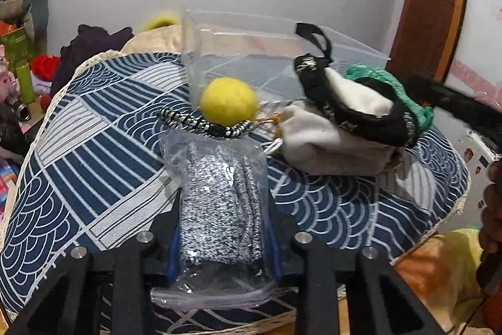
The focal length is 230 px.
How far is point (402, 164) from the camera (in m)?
0.168
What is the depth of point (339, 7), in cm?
149.9
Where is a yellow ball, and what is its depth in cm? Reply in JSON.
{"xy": [227, 103], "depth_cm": 17.0}
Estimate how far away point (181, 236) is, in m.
0.083
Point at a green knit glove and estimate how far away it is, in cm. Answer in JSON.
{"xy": [358, 71], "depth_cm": 19.1}
